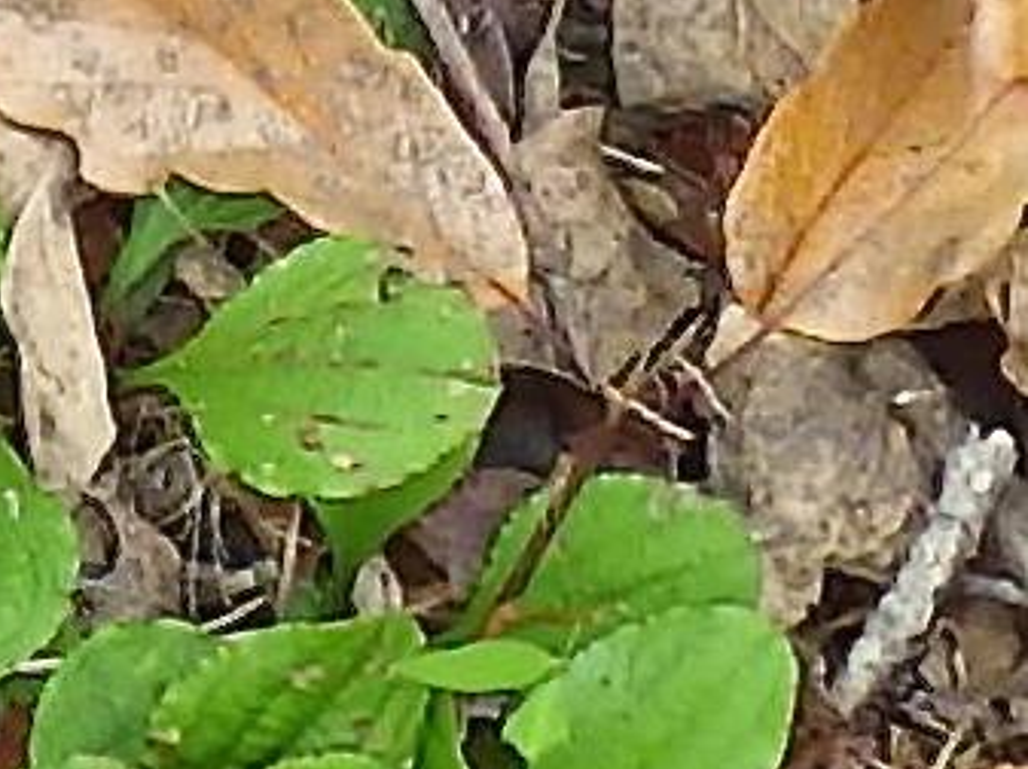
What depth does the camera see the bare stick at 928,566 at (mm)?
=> 607
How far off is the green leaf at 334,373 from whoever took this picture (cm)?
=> 58.4
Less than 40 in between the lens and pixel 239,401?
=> yes
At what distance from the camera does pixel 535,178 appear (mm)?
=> 614
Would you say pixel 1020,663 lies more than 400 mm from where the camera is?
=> yes
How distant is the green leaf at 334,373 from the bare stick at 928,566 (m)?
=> 0.094
